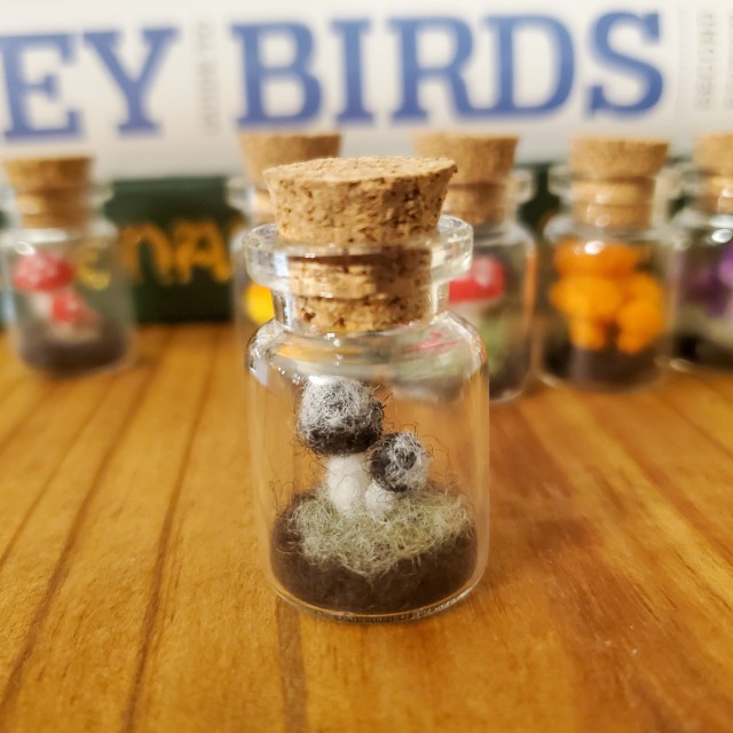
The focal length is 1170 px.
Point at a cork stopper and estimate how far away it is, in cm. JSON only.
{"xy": [365, 237], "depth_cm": 10.4}
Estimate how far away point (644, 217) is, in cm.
16.0
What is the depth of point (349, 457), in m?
0.109
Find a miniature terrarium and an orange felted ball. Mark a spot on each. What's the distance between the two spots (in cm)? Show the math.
Miniature terrarium: at (368, 392), depth ≈ 10.9 cm
Orange felted ball: at (596, 259), depth ≈ 16.0 cm
Offset across the image ≈ 3.6 cm
Depth offset = 16.0 − 10.9 = 5.1 cm
Straight-line distance = √(offset across the image² + depth offset²) = √(3.6² + 5.1²) = 6.2 cm
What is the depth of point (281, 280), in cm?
10.8
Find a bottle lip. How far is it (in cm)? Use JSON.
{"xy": [289, 252], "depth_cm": 10.6}
